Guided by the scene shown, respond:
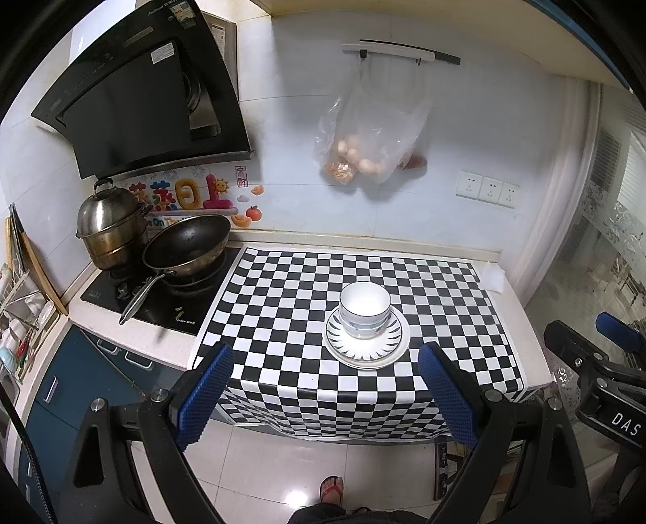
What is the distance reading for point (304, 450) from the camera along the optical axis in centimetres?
97.4

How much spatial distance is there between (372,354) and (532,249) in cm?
70.7

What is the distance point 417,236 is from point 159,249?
91.8cm

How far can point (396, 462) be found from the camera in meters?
0.91

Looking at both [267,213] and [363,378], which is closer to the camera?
[363,378]

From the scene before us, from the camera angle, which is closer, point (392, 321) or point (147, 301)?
point (392, 321)

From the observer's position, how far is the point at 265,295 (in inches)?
27.97

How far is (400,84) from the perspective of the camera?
0.52 metres

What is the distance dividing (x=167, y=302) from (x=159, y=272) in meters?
0.13

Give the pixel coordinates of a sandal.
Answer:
(332, 488)

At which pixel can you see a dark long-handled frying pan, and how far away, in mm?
(186, 246), 784 mm

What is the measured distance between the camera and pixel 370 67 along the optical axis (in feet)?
1.63

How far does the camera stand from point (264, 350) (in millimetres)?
568

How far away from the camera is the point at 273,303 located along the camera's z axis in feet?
2.26

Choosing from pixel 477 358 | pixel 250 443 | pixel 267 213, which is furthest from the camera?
pixel 250 443

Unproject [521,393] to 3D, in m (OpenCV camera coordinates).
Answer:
(0.531, 0.323, 0.448)

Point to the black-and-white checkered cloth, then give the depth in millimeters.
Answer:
(283,306), 677 millimeters

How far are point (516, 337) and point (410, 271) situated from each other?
42.4 cm

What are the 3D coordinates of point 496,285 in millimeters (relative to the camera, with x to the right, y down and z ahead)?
(605, 43, 720)

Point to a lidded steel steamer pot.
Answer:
[109, 226]

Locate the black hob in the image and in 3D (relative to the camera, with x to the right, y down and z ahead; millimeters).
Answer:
[162,298], at (-522, 82, 670)

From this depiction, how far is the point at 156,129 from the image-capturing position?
1.499 ft
